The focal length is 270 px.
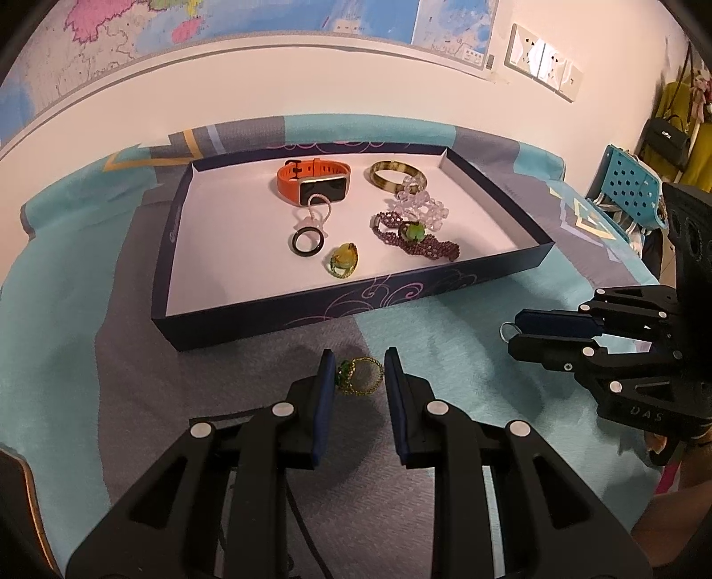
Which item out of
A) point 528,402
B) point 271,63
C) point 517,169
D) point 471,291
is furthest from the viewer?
point 517,169

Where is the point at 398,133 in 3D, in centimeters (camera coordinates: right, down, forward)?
(5.6, -21.0, 33.0)

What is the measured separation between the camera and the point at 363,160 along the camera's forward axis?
0.277 meters

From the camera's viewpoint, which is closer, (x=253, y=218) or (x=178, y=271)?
(x=178, y=271)

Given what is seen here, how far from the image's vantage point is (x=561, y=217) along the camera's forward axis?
30.3 centimetres

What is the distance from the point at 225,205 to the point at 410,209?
162 mm

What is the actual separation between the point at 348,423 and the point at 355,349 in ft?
0.137

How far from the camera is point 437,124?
344 millimetres

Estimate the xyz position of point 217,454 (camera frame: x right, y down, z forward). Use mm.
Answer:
(-41, 49, 61)

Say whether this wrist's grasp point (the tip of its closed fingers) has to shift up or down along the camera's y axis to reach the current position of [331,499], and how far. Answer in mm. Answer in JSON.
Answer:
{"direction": "down", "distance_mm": 59}

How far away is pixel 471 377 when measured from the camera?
0.143 metres

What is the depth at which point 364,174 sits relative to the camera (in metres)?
0.272

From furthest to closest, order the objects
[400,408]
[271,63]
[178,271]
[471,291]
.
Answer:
[271,63] → [471,291] → [178,271] → [400,408]

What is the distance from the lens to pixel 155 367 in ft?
0.382

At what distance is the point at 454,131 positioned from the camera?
0.355 meters

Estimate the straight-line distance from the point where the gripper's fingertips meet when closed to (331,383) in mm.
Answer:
32

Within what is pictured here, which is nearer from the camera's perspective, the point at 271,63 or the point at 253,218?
the point at 253,218

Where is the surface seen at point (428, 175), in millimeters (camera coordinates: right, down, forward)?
(83, -131, 296)

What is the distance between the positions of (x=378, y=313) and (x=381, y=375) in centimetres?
4.5

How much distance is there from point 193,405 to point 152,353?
0.042 metres

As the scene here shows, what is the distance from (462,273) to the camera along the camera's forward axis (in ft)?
0.552

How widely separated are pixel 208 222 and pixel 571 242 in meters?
0.396

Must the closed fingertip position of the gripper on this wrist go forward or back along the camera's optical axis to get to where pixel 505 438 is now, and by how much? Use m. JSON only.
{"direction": "back", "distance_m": 0.067}

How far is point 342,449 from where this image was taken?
11.1 cm

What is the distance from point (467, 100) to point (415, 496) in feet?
1.568

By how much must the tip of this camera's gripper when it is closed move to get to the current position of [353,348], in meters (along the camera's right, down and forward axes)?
(-0.003, -0.001, 0.017)
